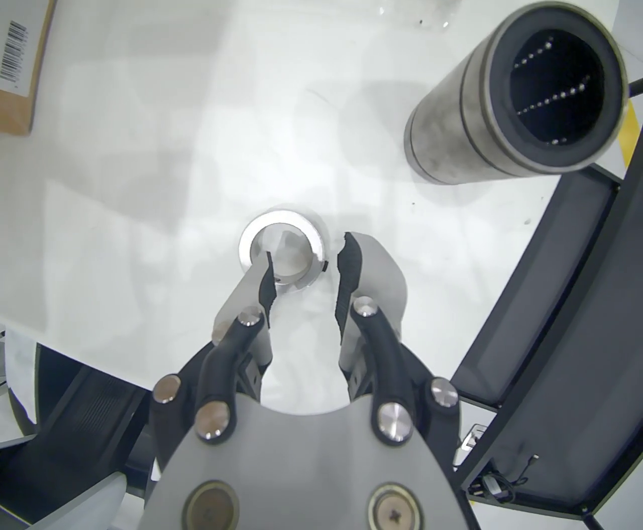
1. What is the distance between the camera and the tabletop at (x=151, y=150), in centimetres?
14.0 cm
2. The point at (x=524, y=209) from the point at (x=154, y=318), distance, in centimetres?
24.9 cm
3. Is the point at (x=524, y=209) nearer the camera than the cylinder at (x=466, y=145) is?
no
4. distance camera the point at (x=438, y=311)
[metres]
0.151 m
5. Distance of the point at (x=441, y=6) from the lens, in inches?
4.4 in
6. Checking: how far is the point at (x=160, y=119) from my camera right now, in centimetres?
13.5 cm
